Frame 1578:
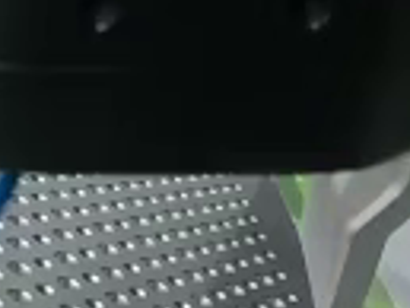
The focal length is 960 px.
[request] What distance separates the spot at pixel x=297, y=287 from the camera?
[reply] 0.455m.
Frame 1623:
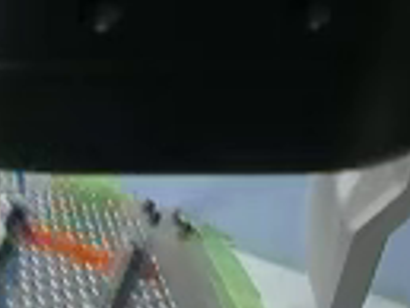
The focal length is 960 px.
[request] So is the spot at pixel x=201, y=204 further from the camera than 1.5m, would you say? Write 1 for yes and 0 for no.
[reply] 0
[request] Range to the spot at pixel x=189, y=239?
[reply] 0.817m.
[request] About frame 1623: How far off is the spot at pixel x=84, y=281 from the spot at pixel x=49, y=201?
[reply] 0.141m.
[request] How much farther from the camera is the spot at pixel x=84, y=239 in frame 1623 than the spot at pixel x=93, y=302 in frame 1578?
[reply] 0.346m.
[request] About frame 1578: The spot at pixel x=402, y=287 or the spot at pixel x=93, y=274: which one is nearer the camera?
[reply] The spot at pixel x=93, y=274.
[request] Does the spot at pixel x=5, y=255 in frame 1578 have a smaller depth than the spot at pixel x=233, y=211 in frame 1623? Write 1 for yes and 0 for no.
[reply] 1
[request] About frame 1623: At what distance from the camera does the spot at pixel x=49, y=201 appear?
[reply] 0.753m.
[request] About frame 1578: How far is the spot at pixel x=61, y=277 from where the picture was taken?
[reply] 0.364m.
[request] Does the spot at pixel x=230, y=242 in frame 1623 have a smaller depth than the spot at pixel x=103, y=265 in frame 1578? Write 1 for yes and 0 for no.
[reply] 0
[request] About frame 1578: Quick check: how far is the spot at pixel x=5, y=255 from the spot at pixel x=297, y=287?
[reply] 0.154m.
